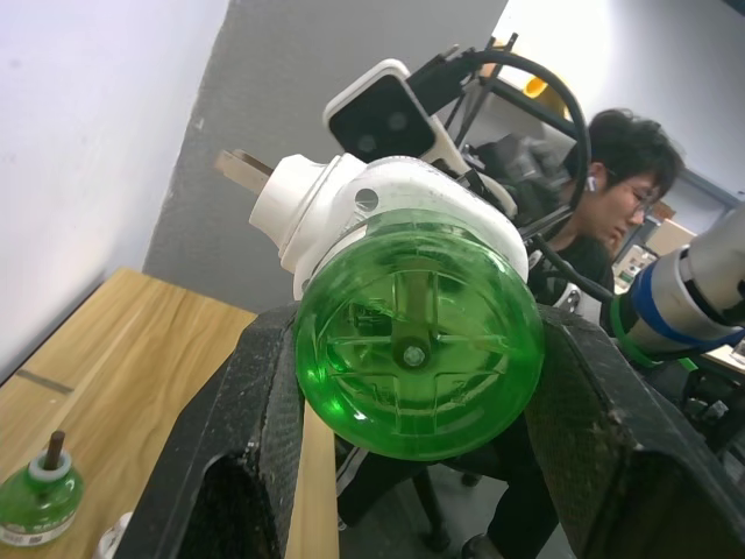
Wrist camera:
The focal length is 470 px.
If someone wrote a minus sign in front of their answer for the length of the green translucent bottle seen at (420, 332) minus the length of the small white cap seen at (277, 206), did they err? yes
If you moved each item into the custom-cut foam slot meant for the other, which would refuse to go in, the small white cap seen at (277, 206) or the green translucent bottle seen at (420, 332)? the green translucent bottle
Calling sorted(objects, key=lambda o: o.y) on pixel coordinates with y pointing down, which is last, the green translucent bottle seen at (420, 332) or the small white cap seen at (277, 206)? the green translucent bottle
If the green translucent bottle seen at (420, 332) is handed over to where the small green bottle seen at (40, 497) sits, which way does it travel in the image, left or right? left
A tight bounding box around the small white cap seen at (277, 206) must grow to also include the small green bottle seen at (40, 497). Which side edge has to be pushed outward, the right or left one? left
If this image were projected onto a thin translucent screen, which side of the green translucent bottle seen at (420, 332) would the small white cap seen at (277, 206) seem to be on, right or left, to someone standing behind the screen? right
